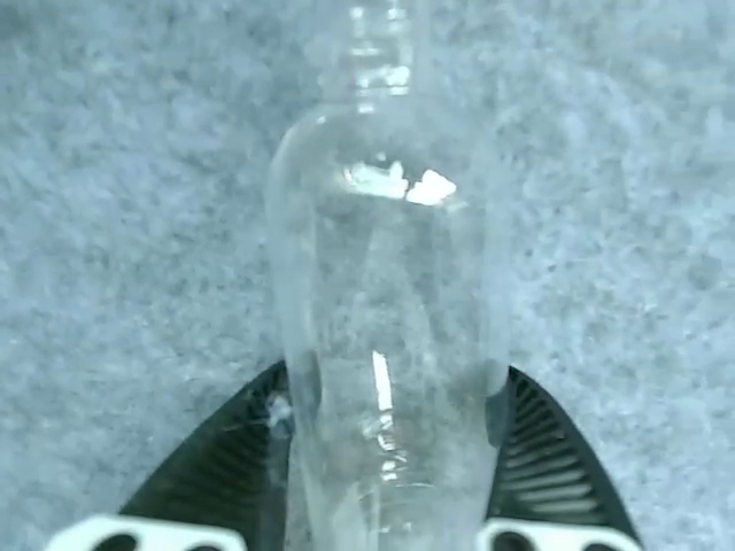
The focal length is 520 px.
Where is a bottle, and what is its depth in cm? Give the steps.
Location: (386, 203)
Opposite edges: (273, 275), (508, 275)
Size in the image = 508 − 273 = 235 px
Physical size ≈ 5.1 cm
Depth = focal length × physical size ÷ size in the image = 520 × 5.1 ÷ 235 = 11.3 cm
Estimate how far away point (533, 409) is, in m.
0.104
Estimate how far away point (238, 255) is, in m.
0.112
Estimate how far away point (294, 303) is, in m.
0.113
